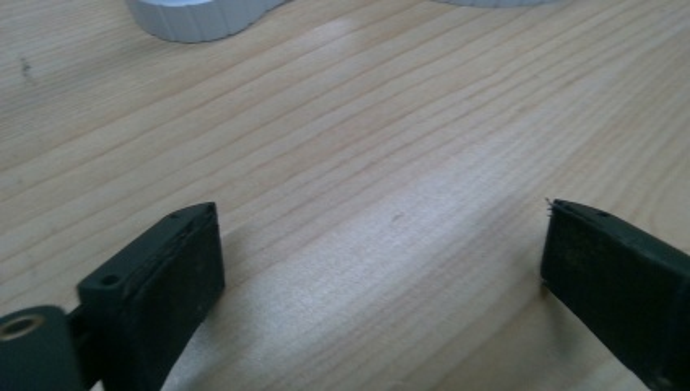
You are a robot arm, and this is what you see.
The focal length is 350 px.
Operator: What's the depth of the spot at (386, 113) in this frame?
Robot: approximately 12.3 cm
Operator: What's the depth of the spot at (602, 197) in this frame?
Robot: approximately 11.0 cm
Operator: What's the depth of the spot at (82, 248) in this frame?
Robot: approximately 10.1 cm
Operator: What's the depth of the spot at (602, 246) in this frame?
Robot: approximately 6.9 cm
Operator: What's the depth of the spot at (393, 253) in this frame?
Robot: approximately 10.1 cm
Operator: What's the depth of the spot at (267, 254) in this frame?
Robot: approximately 10.1 cm
